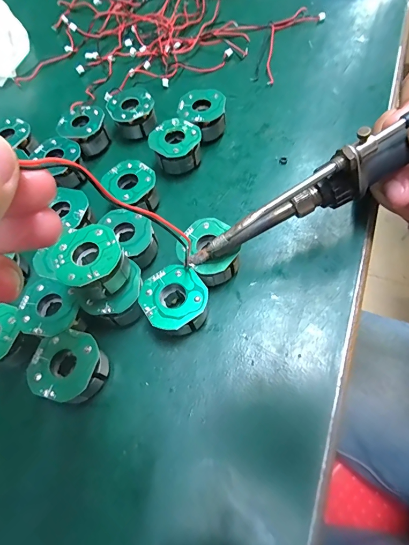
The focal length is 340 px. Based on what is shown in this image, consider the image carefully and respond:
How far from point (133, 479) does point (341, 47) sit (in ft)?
1.044

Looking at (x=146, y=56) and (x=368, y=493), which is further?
(x=368, y=493)

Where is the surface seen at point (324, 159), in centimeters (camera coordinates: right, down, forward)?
(7.4, -7.0, 20.7)

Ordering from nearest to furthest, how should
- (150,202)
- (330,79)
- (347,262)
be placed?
1. (347,262)
2. (150,202)
3. (330,79)

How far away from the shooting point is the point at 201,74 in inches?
10.42

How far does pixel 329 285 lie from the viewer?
0.174 meters

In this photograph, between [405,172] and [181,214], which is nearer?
[405,172]

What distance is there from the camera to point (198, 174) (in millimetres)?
218

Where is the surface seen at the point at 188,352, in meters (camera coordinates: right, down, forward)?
(-0.008, 0.040, 0.165)

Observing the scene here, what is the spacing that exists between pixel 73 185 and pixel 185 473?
0.177 metres

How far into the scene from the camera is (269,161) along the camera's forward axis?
8.53 inches

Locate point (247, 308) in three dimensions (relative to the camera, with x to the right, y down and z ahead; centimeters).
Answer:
(2.2, 1.9, 17.4)

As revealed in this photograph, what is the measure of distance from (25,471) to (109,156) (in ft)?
0.627

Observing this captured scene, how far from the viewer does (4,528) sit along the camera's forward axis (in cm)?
13.9

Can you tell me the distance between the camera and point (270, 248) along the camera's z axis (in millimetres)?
186

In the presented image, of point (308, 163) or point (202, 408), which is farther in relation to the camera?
point (308, 163)

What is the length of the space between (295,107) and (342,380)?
0.603 ft

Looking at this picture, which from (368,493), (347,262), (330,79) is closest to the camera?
(347,262)

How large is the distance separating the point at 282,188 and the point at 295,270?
0.056 meters

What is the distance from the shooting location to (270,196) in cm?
20.3

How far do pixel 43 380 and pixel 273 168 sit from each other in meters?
0.174

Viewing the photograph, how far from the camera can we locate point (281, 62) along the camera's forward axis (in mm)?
258

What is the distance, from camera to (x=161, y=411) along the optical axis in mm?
155
